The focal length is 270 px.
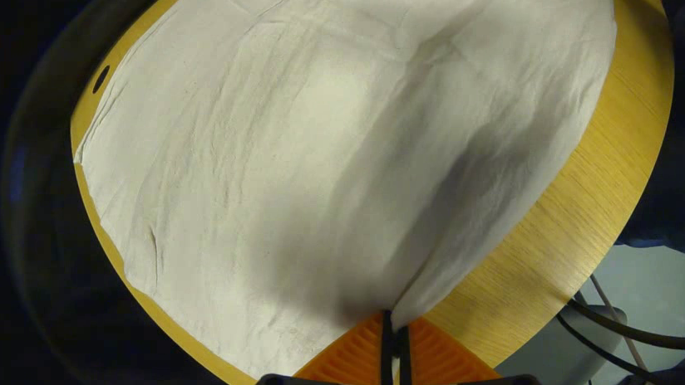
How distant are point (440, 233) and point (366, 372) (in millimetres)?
88

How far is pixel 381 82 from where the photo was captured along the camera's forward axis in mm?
136

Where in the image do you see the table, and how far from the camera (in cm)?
(571, 208), 11.0 cm

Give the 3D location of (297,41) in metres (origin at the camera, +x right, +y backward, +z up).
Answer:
(-0.036, -0.150, 0.114)

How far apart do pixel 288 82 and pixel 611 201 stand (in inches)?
8.62

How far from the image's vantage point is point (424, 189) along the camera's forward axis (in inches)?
5.25

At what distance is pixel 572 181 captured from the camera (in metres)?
0.109

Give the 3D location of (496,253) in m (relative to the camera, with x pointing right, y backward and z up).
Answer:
(0.084, -0.126, -0.039)

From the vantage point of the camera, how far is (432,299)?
0.132m

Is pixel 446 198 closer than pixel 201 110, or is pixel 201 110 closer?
pixel 446 198

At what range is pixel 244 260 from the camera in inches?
6.72

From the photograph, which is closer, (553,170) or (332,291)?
(553,170)

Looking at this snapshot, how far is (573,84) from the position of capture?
0.329 feet

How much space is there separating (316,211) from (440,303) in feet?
0.313

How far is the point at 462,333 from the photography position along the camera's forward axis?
0.440 feet

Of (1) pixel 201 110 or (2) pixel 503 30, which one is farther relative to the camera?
(1) pixel 201 110

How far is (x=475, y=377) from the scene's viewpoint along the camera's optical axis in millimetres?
61

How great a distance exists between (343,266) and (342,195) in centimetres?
4.7
